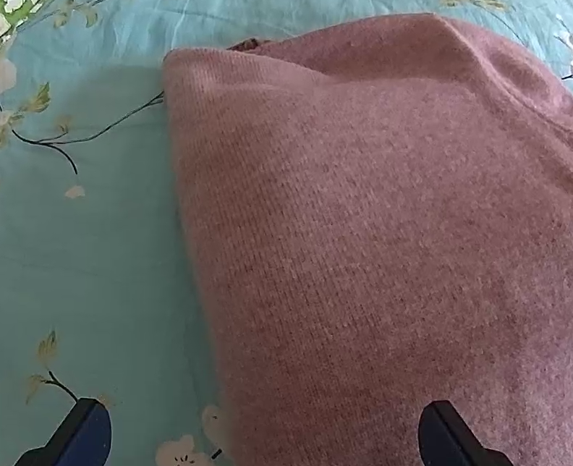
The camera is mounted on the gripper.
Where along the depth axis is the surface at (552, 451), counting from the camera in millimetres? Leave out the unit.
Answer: 125
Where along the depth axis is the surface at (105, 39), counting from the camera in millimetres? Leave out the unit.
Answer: 324
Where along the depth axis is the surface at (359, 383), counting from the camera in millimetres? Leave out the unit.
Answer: 128
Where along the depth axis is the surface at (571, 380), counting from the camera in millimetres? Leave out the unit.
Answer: 134
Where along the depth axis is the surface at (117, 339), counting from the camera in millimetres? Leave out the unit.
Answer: 194
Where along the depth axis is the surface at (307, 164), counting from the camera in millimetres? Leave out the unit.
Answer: 177
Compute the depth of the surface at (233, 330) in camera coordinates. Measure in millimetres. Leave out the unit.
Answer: 146
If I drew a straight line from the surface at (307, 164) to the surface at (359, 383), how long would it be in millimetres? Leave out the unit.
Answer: 88
